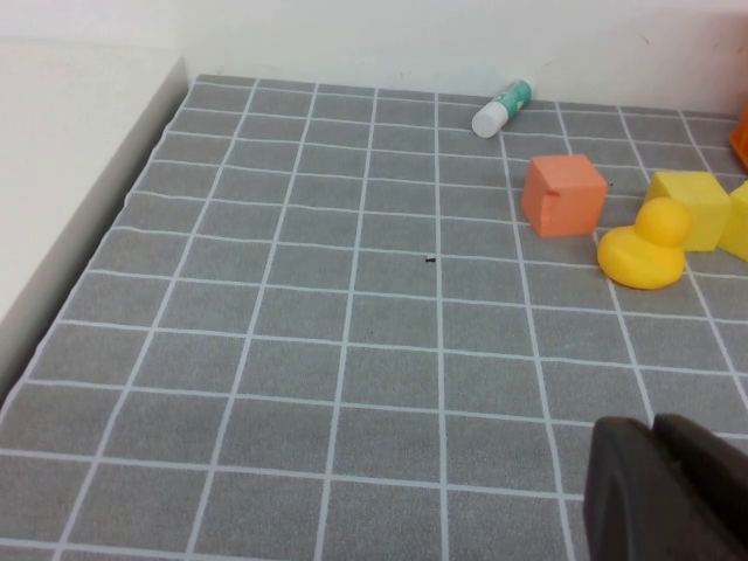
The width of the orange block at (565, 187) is 52 mm.
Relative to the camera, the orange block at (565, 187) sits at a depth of 421 mm.
